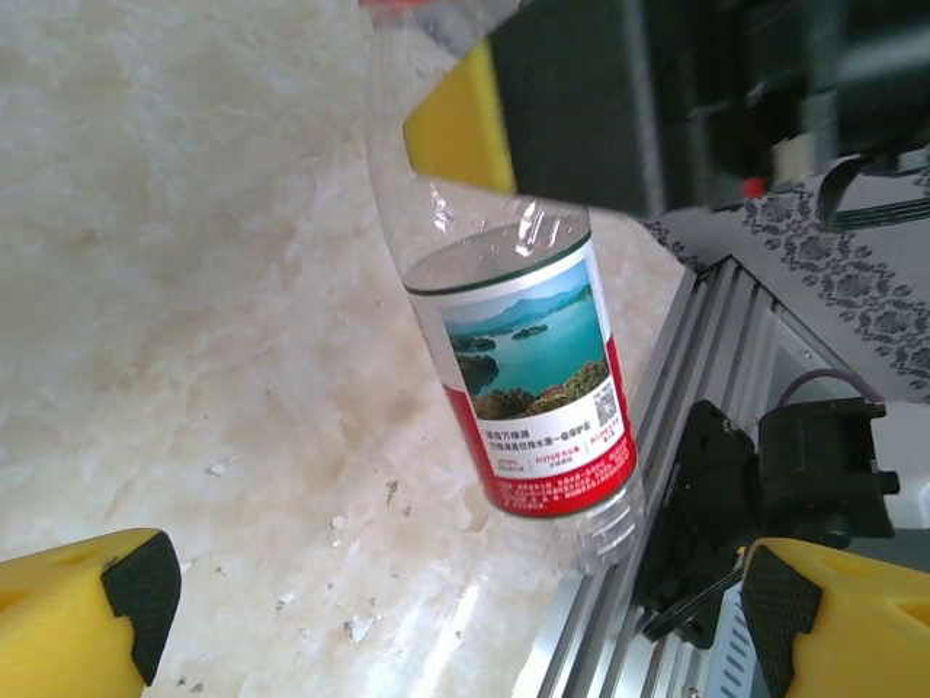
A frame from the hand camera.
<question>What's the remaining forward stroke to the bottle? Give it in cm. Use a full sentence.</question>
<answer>The remaining forward travel before the fingers are even with the bottle is 8.9 centimetres.</answer>
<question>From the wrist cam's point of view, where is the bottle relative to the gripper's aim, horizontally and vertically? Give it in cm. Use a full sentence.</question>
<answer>You point straight at the bottle after moving 1.1 centimetres to the right and 2.1 centimetres up.</answer>
